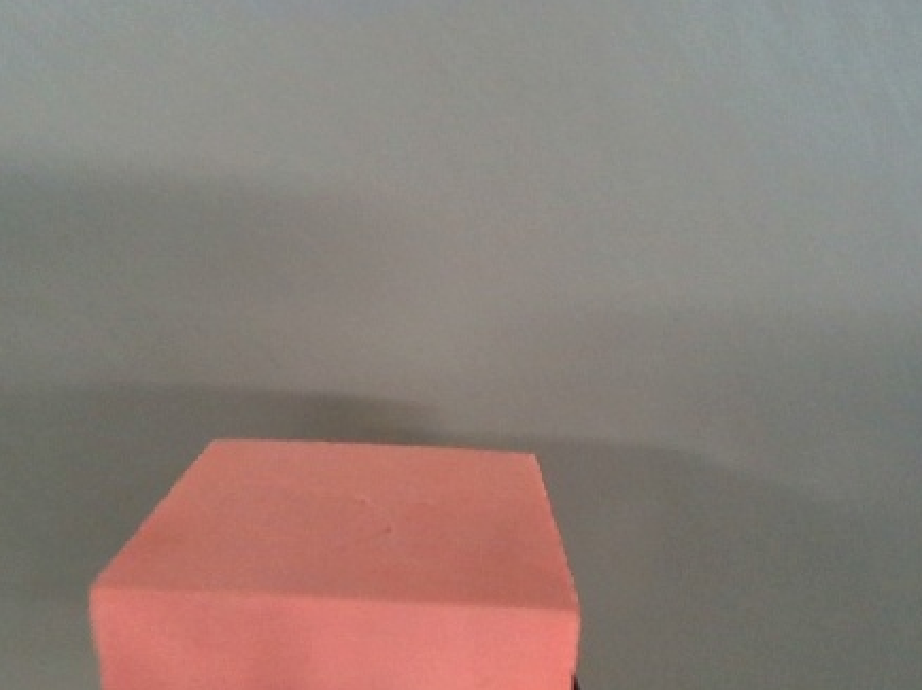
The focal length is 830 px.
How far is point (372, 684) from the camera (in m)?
0.107
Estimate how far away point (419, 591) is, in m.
0.106
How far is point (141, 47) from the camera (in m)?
0.187
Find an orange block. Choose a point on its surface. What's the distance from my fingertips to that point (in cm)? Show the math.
Where the fingertips would meet: at (360, 689), depth: about 16.4 cm
Orange block: at (336, 625), depth: about 10.5 cm
Forward = object depth - fingertip depth = 10.5 - 16.4 = -5.9 cm
Right of the fingertips: about 0.1 cm
Down from the fingertips: about -3.1 cm
Total distance = sqrt(forward^2 + right^2 + down^2) = sqrt((-5.9)^2 + 0.1^2 + (-3.1)^2) = 6.7 cm
